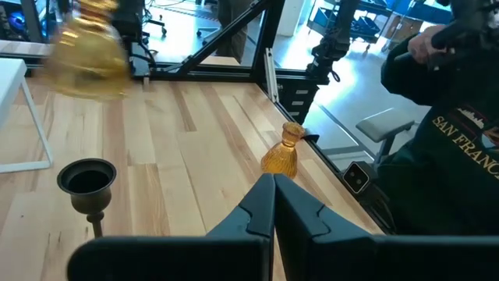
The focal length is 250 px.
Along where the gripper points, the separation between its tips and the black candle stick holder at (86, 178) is 0.06 meters.
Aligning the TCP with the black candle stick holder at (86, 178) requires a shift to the left.
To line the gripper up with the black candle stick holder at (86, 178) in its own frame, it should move 0.13 meters to the left and 0.03 meters down.
